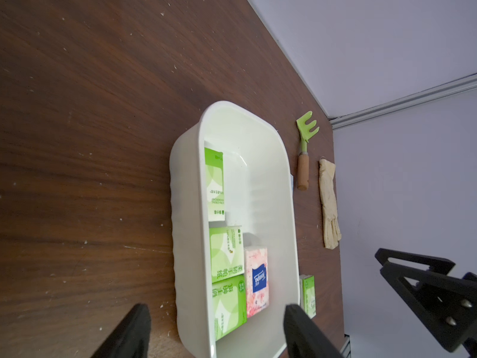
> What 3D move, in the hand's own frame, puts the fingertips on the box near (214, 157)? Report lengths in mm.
left by 8; up by 19; forward by 149
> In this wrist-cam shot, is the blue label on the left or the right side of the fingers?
right
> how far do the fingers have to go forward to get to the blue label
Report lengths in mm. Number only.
123
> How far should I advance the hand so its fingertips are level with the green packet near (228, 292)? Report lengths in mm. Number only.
82
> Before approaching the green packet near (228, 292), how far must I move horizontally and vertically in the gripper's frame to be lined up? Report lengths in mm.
right by 7; down by 98
